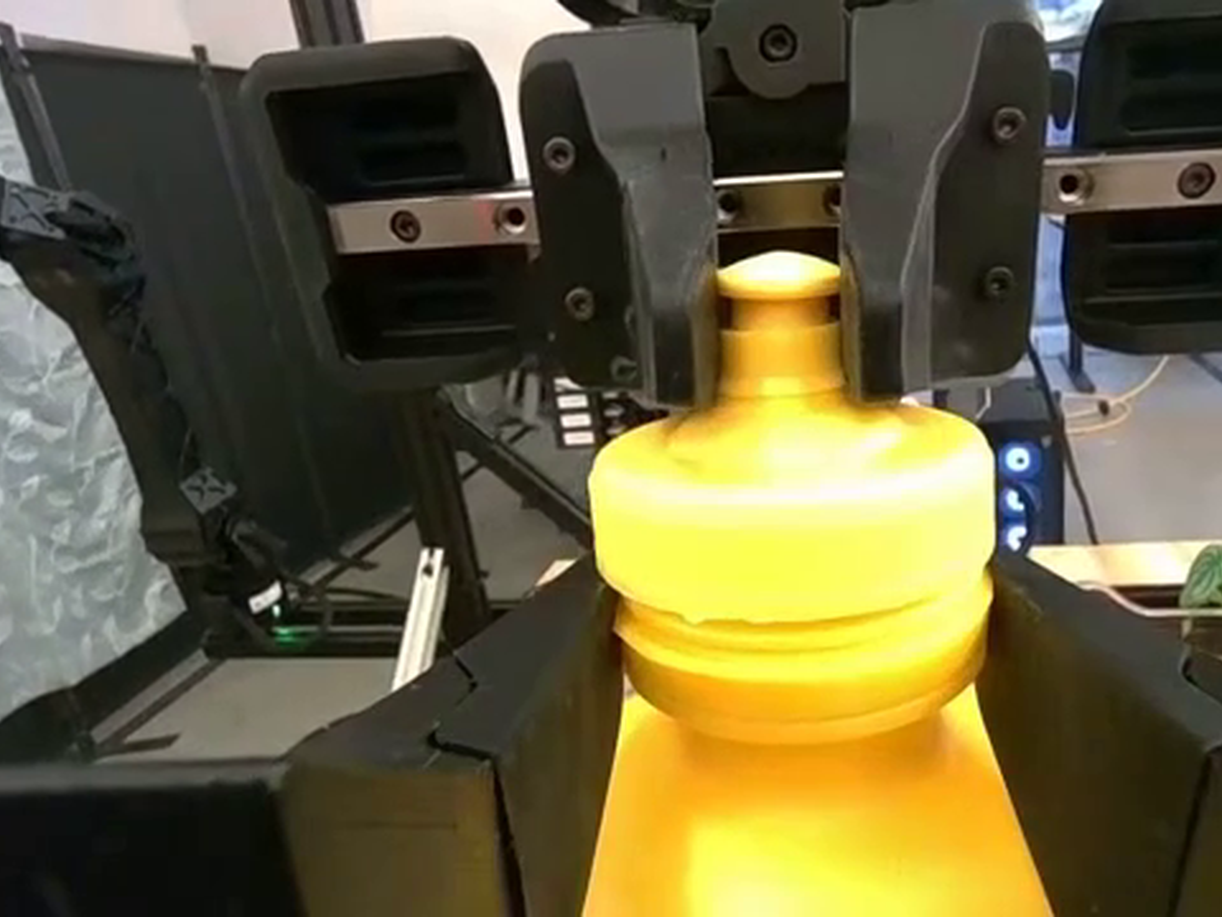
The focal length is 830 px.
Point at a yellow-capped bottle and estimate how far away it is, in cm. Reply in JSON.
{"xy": [793, 505], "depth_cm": 7.4}
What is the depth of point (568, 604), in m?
0.09
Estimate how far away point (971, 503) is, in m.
0.08
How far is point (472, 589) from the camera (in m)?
0.70
